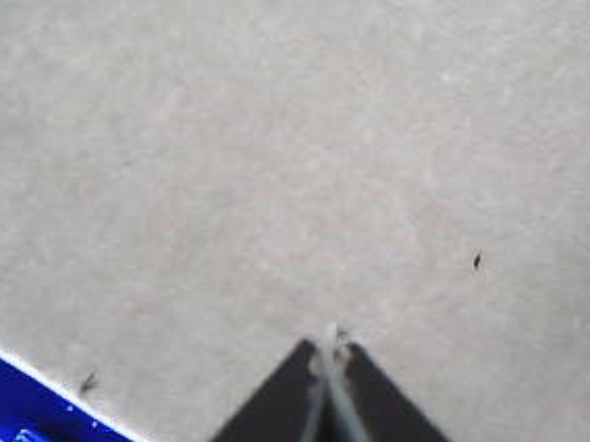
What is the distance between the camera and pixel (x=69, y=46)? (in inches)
15.7in
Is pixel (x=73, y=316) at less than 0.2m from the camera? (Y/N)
N
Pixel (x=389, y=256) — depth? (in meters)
0.389m
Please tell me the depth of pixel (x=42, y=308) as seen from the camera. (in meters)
0.379m
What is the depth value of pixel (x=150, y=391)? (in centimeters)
37.5cm
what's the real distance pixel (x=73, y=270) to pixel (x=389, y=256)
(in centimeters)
12.8cm
